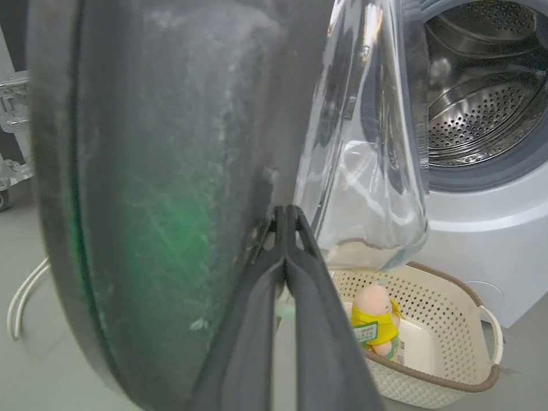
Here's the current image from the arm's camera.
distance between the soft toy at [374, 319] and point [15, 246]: 90.5 cm
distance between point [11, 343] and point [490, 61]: 122.2 cm
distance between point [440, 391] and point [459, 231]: 28.3 cm
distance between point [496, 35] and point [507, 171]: 37.8 cm
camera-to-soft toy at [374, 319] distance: 48.5 cm
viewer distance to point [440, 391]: 41.0 cm
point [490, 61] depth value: 62.8 cm
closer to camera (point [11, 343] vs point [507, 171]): point [507, 171]
